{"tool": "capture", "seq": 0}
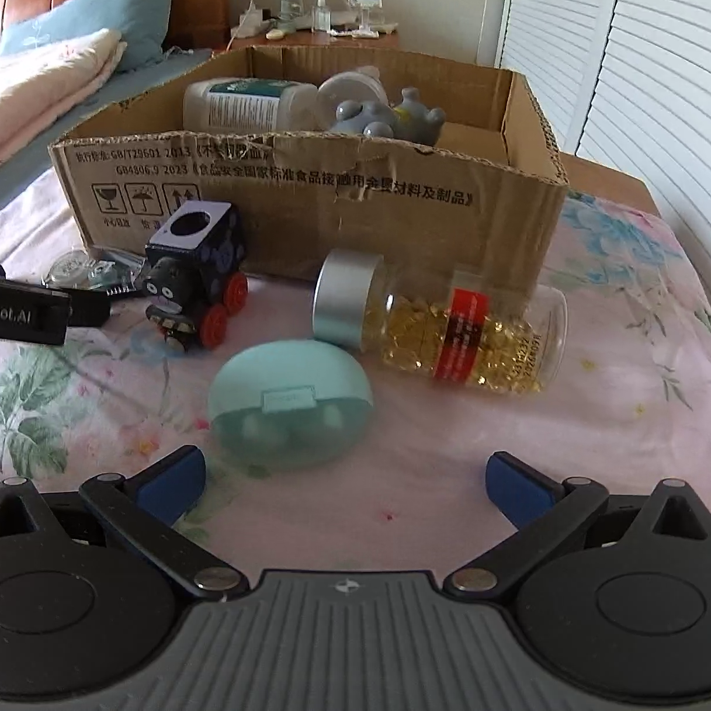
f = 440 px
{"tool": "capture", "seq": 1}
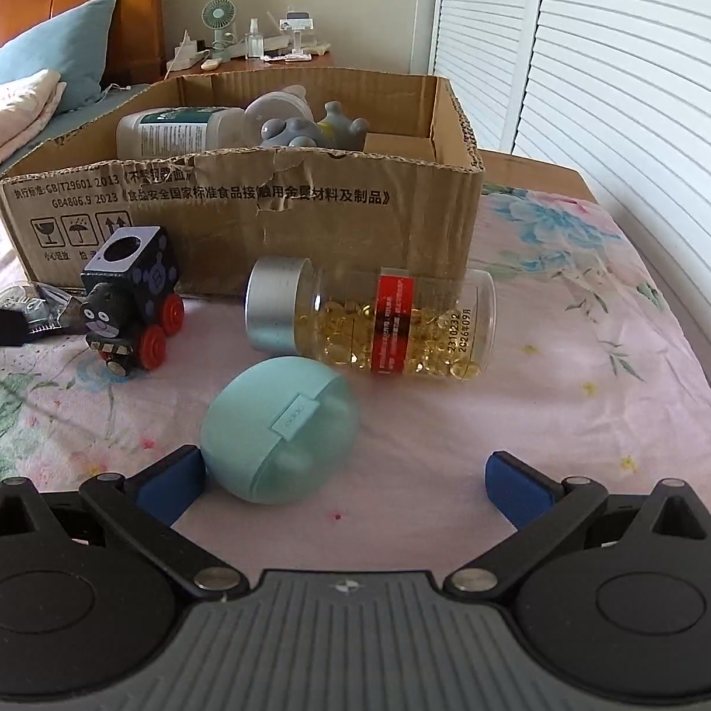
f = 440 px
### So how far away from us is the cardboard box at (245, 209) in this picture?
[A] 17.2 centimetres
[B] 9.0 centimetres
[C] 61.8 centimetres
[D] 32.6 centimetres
A

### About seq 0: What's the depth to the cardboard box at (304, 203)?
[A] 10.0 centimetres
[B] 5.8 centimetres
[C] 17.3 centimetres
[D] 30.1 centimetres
C

